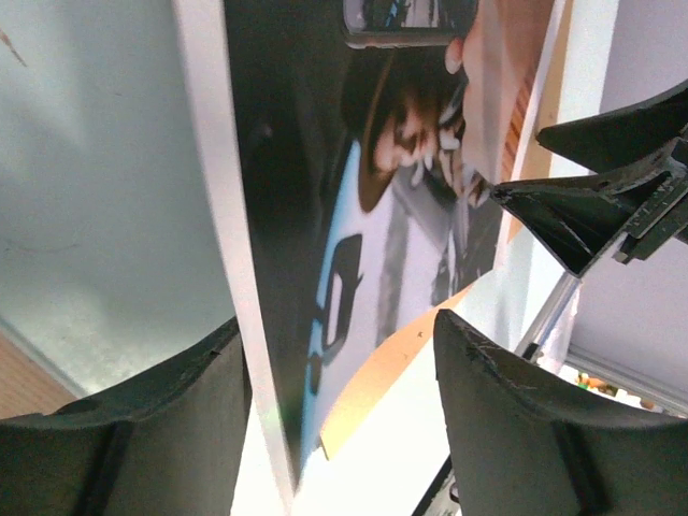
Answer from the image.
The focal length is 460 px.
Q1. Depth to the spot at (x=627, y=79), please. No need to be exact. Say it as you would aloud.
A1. five hundred eighteen millimetres

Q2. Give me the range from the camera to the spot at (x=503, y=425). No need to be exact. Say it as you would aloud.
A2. seventy-seven millimetres

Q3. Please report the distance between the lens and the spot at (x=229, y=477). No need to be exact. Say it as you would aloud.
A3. one hundred six millimetres

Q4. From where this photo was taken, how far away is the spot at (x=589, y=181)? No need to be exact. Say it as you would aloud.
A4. two hundred fifty-seven millimetres

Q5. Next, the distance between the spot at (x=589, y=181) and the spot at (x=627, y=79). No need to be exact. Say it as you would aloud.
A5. three hundred fifty-seven millimetres

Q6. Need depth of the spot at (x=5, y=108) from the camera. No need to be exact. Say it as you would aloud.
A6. ninety-eight millimetres

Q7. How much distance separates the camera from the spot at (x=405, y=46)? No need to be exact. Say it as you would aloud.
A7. one hundred ninety millimetres

